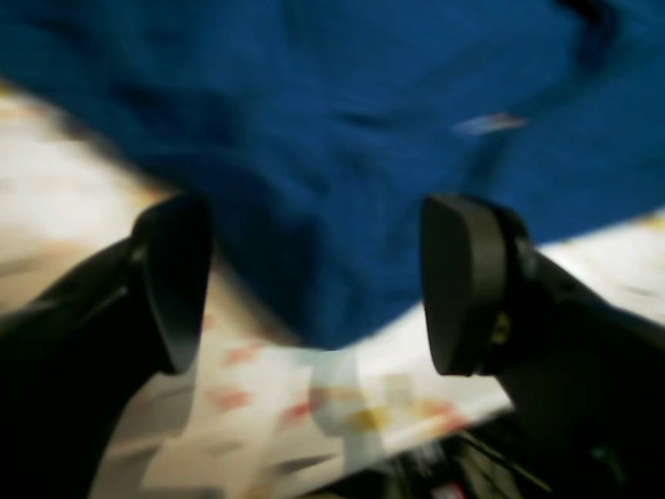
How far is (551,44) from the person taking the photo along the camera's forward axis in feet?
0.714

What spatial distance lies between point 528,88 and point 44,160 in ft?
0.757

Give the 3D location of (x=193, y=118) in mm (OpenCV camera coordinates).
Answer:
(-60, -56, 180)

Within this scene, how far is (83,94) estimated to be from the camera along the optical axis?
183 millimetres

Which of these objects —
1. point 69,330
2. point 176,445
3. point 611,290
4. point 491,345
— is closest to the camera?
point 69,330

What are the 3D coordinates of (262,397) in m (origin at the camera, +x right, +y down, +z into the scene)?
(-0.031, 0.064, 0.183)

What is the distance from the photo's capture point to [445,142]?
0.672 feet

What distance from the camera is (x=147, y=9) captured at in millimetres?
188

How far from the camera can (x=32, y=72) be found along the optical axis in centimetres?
18.2

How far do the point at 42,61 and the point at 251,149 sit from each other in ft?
0.342

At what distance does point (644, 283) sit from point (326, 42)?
0.642 feet

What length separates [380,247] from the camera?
0.189 m

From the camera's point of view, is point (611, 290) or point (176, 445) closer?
point (176, 445)

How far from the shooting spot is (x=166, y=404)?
7.00 inches

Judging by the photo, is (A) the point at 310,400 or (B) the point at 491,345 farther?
(A) the point at 310,400

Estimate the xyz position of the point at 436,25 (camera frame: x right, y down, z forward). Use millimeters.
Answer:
(51, -110, 205)

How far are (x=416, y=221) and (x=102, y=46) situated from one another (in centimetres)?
16.1

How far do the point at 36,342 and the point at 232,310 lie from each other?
12.7 centimetres

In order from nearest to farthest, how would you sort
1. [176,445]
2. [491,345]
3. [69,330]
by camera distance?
[69,330] → [491,345] → [176,445]

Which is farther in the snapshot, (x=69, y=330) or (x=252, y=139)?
(x=252, y=139)

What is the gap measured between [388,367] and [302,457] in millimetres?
53

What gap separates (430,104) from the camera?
8.08 inches

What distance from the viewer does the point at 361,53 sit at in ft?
0.653
